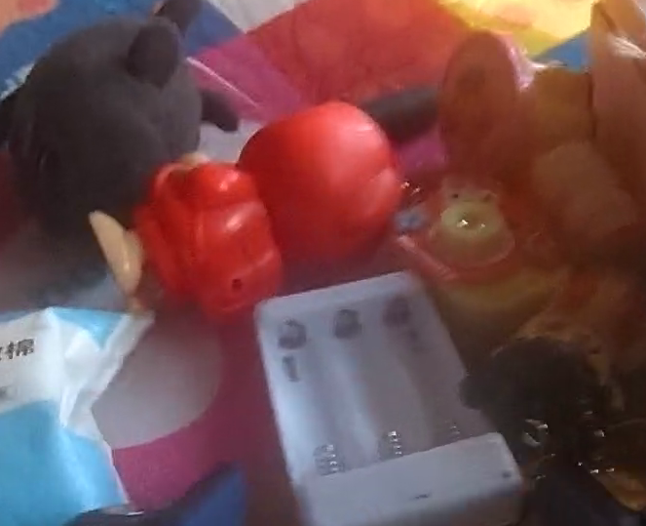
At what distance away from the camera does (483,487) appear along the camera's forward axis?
144mm

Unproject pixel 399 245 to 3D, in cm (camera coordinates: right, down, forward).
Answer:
(2.2, -0.5, 20.8)

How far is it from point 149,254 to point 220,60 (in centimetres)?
16.0

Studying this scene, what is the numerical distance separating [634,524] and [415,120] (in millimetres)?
219

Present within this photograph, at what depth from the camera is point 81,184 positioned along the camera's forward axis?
22.1 centimetres

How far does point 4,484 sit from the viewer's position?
0.126 meters

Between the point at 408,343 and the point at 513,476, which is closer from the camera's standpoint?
the point at 513,476

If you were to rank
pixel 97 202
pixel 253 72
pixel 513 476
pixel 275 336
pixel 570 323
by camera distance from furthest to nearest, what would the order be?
pixel 253 72
pixel 97 202
pixel 275 336
pixel 570 323
pixel 513 476

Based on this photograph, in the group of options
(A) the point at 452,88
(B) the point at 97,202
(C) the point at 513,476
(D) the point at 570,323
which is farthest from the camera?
(A) the point at 452,88

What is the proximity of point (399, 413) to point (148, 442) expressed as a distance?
68 mm

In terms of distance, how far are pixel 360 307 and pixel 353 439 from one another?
4.2cm

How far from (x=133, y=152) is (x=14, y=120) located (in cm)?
5.2

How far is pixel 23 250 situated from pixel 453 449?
18.0cm

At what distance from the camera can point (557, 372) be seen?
0.156 metres

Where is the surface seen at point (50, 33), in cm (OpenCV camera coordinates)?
(-13.3, -11.1, 32.4)

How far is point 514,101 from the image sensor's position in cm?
23.1

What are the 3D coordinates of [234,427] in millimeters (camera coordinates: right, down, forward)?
(-23, 43, 186)

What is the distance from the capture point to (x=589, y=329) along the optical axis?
16.2 cm

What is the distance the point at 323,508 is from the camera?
0.145 meters

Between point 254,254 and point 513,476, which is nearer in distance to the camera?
point 513,476

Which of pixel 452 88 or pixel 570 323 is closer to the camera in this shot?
pixel 570 323

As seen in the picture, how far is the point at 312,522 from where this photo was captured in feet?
0.469

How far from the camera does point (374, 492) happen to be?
147 millimetres
